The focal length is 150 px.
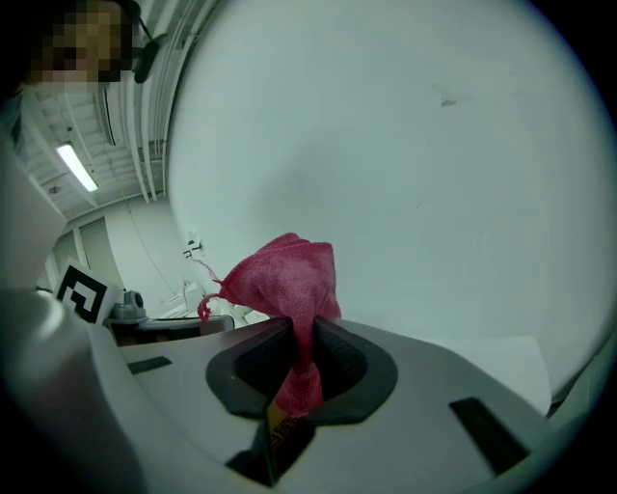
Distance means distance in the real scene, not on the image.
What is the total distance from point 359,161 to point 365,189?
5.2cm

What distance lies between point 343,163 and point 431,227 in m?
0.189

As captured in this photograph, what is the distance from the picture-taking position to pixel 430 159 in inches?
6.35

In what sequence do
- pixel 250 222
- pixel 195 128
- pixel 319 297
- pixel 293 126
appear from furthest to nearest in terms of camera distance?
pixel 195 128
pixel 250 222
pixel 293 126
pixel 319 297

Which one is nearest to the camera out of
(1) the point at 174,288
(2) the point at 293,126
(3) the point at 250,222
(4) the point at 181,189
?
(2) the point at 293,126

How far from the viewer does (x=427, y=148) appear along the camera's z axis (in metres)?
0.157

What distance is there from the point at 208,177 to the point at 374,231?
2.713ft

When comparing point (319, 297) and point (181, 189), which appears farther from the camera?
point (181, 189)

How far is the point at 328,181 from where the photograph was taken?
0.280 metres

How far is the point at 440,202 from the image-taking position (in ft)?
0.568

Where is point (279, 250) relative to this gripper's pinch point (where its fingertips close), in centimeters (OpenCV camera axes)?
(-1.4, -4.8, 0.2)

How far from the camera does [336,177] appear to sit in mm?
266

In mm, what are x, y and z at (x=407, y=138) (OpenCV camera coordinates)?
(155, -164, 170)

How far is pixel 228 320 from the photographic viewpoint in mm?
146

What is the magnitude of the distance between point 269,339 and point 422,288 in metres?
0.287

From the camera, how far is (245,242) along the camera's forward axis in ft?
1.913

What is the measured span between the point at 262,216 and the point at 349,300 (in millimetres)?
356

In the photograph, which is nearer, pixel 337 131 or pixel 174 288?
pixel 337 131

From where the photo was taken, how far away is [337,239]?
31.3 cm

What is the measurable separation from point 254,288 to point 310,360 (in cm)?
6.9

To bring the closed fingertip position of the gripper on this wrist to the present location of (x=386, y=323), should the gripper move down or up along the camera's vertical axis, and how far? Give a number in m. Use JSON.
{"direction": "down", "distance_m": 0.138}

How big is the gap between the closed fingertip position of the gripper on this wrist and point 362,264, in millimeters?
225

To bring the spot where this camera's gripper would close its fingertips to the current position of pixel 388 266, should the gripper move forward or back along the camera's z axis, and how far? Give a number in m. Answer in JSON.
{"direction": "forward", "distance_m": 0.153}

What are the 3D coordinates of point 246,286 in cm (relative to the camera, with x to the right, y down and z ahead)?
(-4.6, 3.1, 10.2)

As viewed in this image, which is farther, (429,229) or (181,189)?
(181,189)

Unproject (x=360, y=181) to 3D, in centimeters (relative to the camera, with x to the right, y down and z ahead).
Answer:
(9.5, -11.2, 24.3)

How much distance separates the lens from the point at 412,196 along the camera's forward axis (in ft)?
0.650
